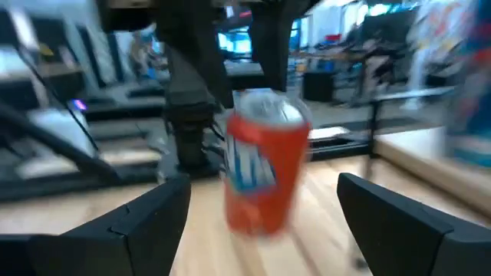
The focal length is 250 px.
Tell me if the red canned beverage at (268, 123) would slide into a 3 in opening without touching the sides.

yes

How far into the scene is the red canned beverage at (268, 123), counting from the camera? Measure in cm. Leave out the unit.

15.8

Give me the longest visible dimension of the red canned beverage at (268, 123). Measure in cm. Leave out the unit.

10.2

